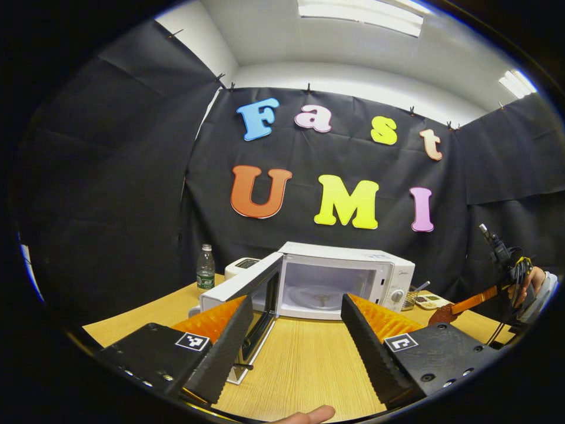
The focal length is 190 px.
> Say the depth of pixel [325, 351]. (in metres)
approx. 0.310 metres
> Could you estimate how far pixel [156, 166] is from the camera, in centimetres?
approx. 73.7 centimetres
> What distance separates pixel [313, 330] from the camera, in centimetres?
approx. 40.7 centimetres
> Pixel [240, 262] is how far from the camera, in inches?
approx. 23.8 inches
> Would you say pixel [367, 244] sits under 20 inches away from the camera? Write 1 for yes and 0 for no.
0
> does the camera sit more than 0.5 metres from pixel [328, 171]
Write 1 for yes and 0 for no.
1
